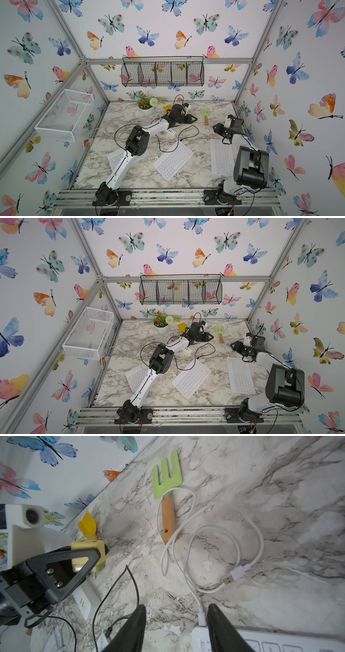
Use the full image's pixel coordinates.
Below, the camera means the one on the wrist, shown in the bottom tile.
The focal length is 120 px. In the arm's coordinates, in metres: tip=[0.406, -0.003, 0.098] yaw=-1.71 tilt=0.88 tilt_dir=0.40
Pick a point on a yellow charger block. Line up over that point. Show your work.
Yellow charger block: at (88, 544)
Where the gripper would land: (208, 597)
Gap right in the image ≈ -0.129 m
Gap up in the image ≈ 0.064 m
Image right, in the arm's axes = (cos(yaw), sin(yaw)) = (cos(-1.71), sin(-1.71)) = (-0.139, -0.990)
Image up, in the arm's axes = (-sin(yaw), cos(yaw)) = (0.990, -0.139)
Move = gap right × image right + gap up × image up = -0.129 × (-0.139, -0.990) + 0.064 × (0.990, -0.139) = (0.081, 0.119) m
Target = tip + move = (0.406, -0.003) + (0.081, 0.119) = (0.487, 0.116) m
Length of the move = √(0.081² + 0.119²) = 0.144 m
Lined up already (within 0.02 m)? 0.144 ≥ 0.02, so no
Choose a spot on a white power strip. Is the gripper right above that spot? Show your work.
White power strip: at (83, 602)
Where the gripper would land: (208, 597)
Gap right in the image ≈ -0.314 m
Gap up in the image ≈ -0.035 m
Image right, in the arm's axes = (cos(yaw), sin(yaw)) = (cos(-1.71), sin(-1.71)) = (-0.139, -0.990)
Image up, in the arm's axes = (-sin(yaw), cos(yaw)) = (0.990, -0.139)
Move = gap right × image right + gap up × image up = -0.314 × (-0.139, -0.990) + (-0.035) × (0.990, -0.139) = (0.009, 0.316) m
Target = tip + move = (0.406, -0.003) + (0.009, 0.316) = (0.415, 0.313) m
Length of the move = √(0.009² + 0.316²) = 0.316 m
Lined up (within 0.02 m)? 0.316 ≥ 0.02, so no
